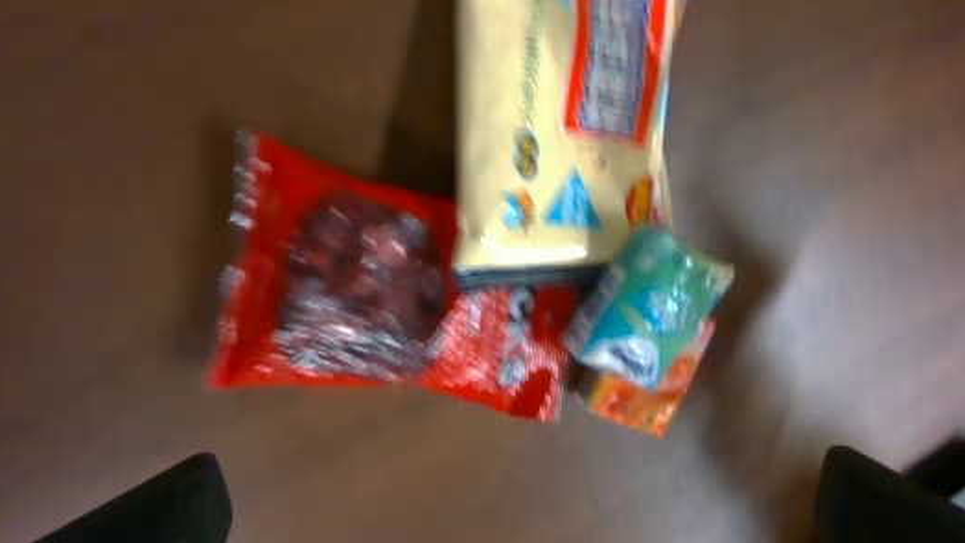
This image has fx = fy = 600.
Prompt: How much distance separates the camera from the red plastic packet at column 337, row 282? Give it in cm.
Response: Around 26 centimeters.

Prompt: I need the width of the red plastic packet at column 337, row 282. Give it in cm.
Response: Probably around 9 centimeters.

